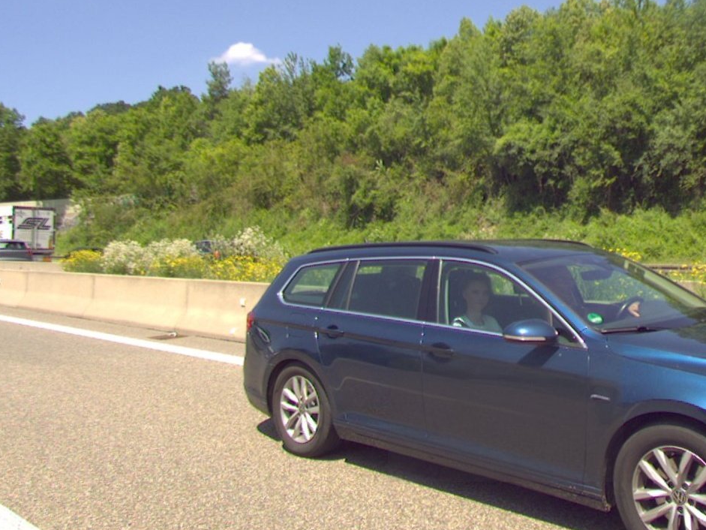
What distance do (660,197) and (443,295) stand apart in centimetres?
3420

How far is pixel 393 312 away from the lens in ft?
17.3

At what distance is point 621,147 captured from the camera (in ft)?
117

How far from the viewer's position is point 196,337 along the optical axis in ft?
38.8

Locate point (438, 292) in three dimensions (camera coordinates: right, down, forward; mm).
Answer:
(509, 159, 4408)

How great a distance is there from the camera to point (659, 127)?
34666mm

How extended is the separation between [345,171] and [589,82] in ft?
69.1

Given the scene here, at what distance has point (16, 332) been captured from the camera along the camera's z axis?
44.6ft

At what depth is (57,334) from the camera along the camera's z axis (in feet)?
43.4

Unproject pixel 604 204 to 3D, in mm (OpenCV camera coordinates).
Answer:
(13053, -3011, 37404)

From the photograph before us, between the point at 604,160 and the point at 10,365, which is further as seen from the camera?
the point at 604,160

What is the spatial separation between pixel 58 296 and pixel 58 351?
5731 mm

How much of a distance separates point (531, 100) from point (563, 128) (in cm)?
272

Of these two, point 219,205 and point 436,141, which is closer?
point 436,141

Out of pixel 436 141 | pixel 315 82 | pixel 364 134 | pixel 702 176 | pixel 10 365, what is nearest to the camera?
pixel 10 365

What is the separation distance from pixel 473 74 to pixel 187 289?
35.6 m

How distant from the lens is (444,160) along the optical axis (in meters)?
49.1

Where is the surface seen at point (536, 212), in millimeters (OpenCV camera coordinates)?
(10126, -2804, 40416)

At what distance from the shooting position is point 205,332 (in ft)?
38.4

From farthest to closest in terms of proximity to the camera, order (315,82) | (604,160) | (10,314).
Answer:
1. (315,82)
2. (604,160)
3. (10,314)

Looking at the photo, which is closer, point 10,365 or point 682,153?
point 10,365

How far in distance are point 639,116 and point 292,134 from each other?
42639 mm

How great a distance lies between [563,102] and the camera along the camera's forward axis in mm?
39245
